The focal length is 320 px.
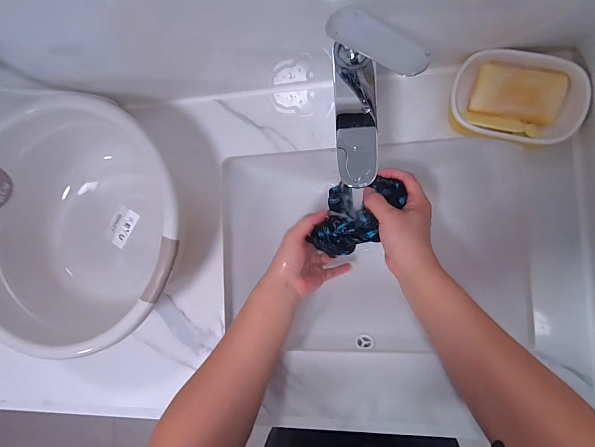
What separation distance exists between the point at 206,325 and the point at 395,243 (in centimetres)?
29.7

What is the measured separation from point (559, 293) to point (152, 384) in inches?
27.40

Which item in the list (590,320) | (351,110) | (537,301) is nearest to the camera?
(351,110)

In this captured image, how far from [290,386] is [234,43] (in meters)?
0.493

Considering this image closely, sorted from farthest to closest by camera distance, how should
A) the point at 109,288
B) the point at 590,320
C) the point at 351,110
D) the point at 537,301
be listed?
the point at 109,288, the point at 537,301, the point at 590,320, the point at 351,110

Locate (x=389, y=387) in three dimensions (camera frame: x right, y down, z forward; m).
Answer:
(0.123, 0.218, 0.426)

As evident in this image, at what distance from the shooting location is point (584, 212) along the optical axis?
1.279ft

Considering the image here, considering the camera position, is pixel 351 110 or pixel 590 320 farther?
pixel 590 320

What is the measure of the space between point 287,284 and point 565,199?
14.73 inches

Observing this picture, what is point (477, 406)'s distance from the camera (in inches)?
13.13

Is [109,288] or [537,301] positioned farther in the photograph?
[109,288]

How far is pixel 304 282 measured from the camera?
0.454m

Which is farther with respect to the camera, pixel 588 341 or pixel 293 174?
pixel 293 174

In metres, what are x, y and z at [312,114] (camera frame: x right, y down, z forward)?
(0.022, -0.156, 0.459)

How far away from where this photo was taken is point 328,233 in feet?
1.521

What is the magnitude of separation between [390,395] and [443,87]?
414mm

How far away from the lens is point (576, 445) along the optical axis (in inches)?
10.45

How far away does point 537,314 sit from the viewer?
1.407ft

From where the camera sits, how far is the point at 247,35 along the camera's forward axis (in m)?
0.454

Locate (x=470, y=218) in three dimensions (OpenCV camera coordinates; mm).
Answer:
(268, -8, 496)

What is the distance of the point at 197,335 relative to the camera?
0.476 m

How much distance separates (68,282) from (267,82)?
428 mm

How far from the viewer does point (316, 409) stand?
0.444 meters
